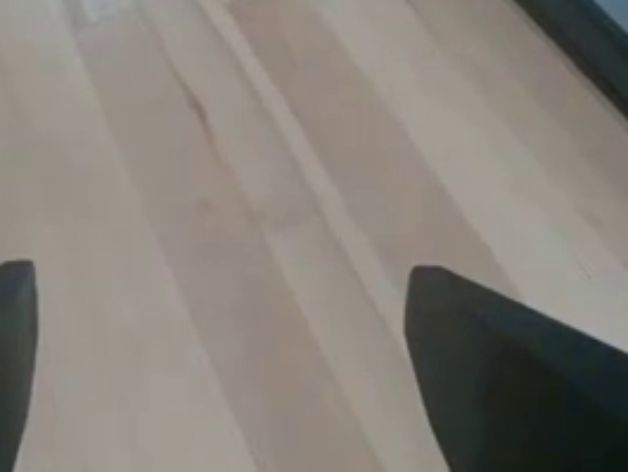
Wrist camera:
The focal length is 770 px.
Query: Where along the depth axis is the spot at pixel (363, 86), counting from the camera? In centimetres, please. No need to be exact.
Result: 44 centimetres
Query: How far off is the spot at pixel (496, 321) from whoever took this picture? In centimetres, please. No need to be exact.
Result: 10 centimetres
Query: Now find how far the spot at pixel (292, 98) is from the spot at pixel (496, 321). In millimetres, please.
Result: 351 millimetres
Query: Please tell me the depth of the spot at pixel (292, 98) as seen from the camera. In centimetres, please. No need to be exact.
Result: 43 centimetres
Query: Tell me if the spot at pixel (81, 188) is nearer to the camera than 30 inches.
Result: yes
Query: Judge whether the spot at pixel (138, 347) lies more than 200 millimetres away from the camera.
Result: yes
